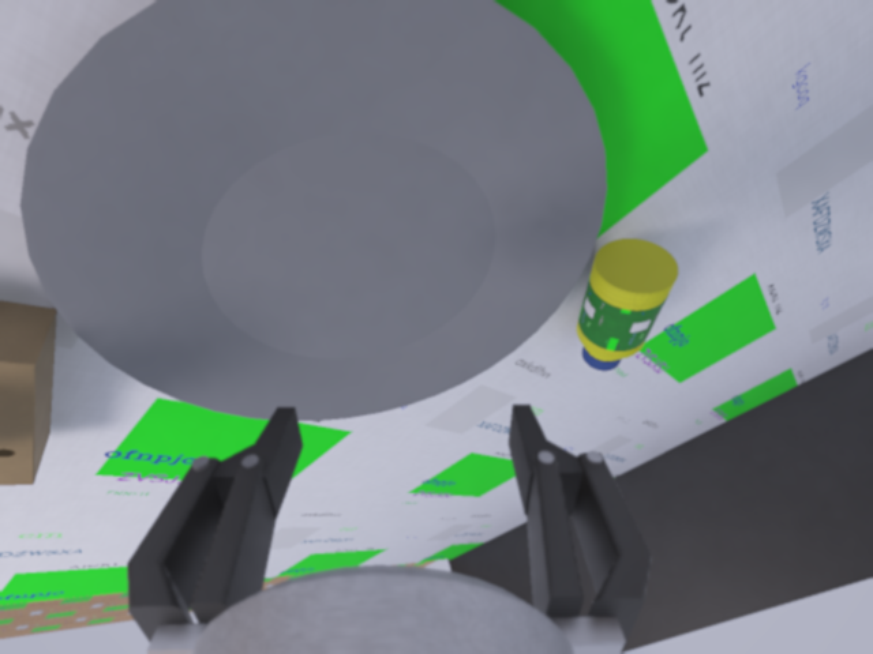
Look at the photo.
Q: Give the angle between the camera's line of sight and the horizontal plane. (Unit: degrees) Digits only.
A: 37
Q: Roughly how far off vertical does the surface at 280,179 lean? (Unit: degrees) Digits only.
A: 90
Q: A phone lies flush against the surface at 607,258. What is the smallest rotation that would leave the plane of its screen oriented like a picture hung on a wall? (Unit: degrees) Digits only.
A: 0
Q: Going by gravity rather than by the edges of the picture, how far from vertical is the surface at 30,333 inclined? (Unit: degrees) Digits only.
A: 0
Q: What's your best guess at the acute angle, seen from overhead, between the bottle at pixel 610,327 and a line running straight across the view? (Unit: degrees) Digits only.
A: 84
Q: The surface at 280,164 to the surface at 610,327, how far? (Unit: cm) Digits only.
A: 21
